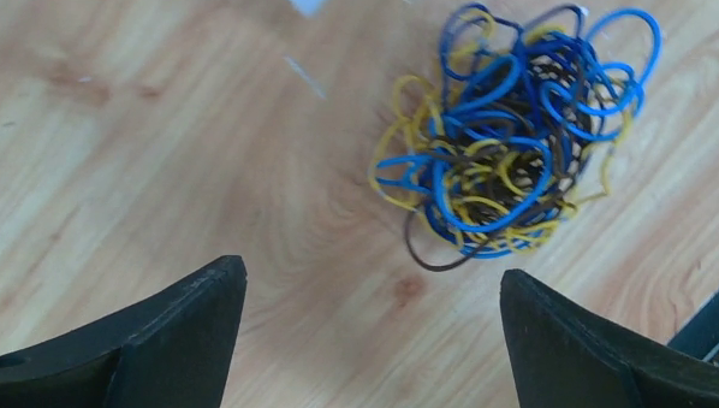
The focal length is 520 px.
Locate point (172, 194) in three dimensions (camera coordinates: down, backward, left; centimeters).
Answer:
(-0.4, -22.9, 8.2)

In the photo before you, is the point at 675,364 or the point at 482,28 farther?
the point at 482,28

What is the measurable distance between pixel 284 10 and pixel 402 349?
160 millimetres

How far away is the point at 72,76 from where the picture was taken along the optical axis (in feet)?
0.721

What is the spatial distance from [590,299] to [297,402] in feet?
0.483

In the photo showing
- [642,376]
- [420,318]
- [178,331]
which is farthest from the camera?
[420,318]

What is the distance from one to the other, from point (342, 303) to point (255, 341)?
44 millimetres

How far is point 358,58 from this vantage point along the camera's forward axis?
22.1 cm

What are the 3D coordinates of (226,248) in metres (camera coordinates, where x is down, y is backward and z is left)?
(0.020, -0.233, 0.059)

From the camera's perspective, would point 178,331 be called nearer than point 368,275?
Yes

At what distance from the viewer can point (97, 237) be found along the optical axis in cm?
23.1

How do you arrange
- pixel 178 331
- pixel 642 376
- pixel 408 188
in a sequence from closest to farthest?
pixel 642 376 → pixel 178 331 → pixel 408 188

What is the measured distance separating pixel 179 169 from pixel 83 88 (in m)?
0.051

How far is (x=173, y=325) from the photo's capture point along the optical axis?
0.326 feet

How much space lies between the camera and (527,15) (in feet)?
0.722

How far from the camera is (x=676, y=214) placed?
0.773 ft

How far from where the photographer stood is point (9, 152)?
0.224 meters

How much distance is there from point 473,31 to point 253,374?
183mm

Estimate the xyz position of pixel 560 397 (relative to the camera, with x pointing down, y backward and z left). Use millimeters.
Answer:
(37, -98, -39)

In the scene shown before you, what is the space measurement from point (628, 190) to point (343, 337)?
14.7cm

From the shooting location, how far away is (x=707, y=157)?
232 millimetres

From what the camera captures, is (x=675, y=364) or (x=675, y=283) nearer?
(x=675, y=364)

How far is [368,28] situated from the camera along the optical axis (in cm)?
22.0
